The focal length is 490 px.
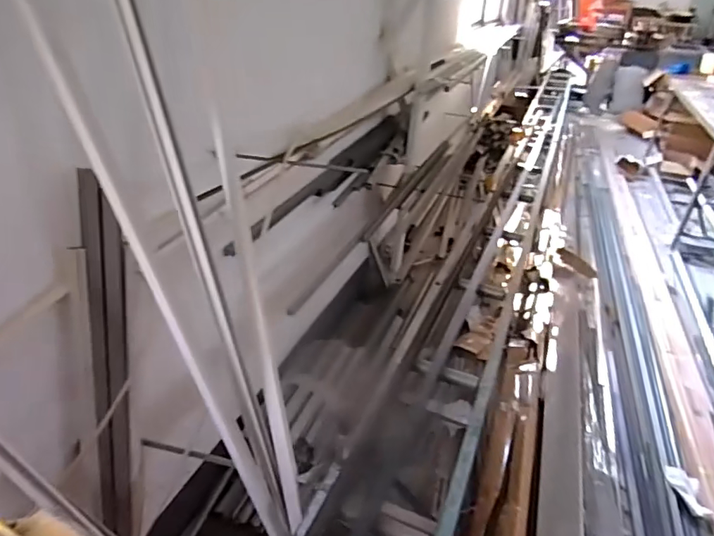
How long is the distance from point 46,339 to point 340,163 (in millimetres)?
1270

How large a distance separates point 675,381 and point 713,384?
0.17 meters

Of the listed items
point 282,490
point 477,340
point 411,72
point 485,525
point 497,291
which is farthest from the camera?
point 477,340

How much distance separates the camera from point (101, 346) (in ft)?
2.85

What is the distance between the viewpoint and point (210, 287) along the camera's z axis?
789mm

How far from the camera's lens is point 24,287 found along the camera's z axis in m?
1.01

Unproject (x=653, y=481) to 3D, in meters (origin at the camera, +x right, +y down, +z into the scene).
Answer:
(1.114, 0.802, 1.855)

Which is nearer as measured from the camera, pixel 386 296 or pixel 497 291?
pixel 497 291

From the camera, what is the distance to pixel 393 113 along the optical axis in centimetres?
262.6

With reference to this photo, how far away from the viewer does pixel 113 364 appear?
2.894 ft

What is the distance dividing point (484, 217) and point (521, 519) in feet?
3.78

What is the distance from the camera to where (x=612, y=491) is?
1.79 meters

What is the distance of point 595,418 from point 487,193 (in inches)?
45.11

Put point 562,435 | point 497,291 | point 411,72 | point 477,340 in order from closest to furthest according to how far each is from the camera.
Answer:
point 497,291 → point 562,435 → point 411,72 → point 477,340

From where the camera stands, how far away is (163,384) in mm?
1006

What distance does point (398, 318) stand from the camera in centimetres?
258.8

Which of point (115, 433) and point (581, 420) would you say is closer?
point (115, 433)

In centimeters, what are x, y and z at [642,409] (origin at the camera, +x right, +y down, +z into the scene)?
(128.8, 64.0, 223.5)

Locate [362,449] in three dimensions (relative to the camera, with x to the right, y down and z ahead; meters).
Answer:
(0.011, 0.365, 0.978)

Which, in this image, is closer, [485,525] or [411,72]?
[485,525]

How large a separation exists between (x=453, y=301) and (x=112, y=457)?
3.578ft

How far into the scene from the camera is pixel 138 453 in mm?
953

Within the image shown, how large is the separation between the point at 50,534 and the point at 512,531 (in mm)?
1370
